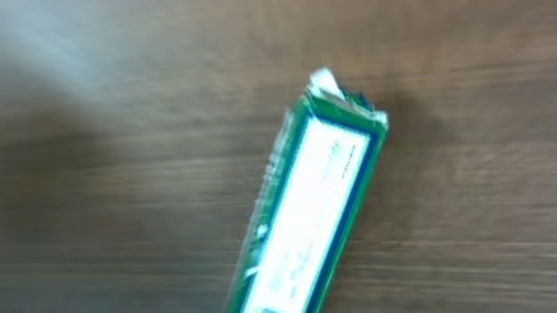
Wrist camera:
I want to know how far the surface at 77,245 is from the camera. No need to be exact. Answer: About 19 centimetres.
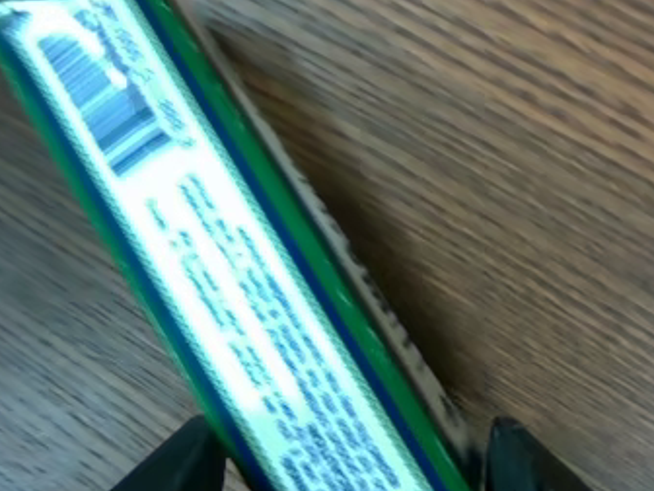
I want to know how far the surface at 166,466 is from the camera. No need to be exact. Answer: About 8 centimetres.
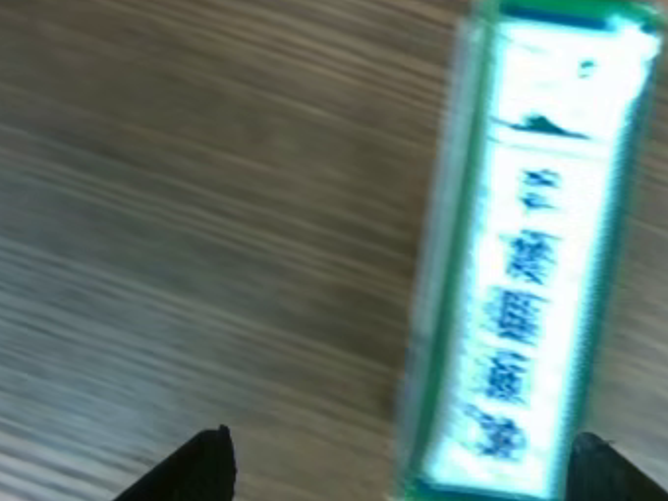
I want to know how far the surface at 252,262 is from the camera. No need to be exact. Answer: About 14 centimetres.
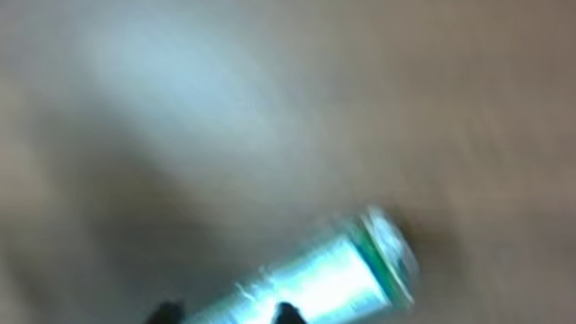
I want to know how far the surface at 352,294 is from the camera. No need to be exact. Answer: About 19 centimetres.
